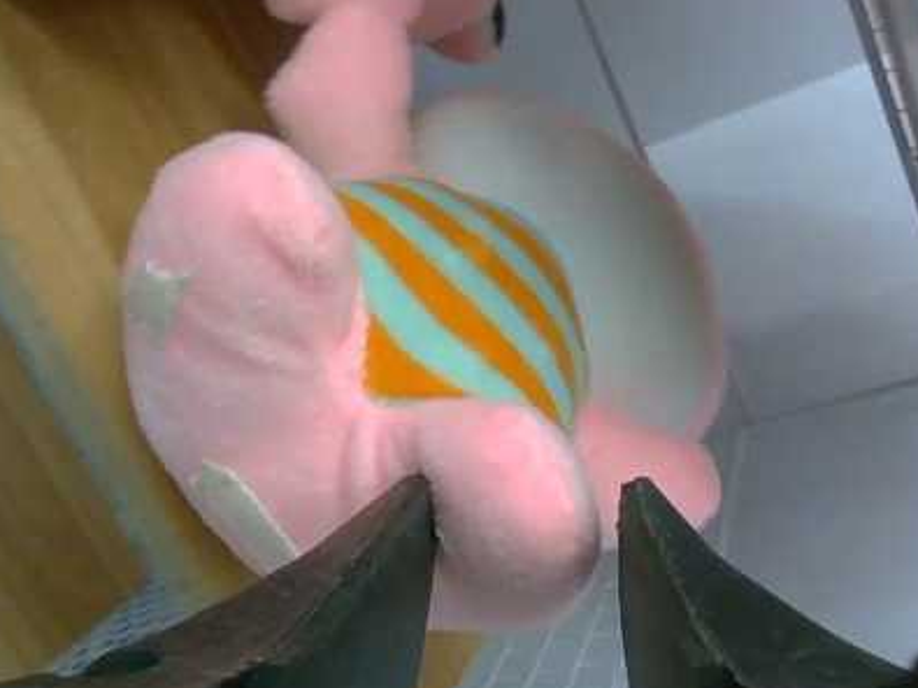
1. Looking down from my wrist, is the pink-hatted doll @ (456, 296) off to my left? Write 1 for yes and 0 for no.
1
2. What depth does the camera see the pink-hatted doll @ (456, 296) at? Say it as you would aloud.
seven inches
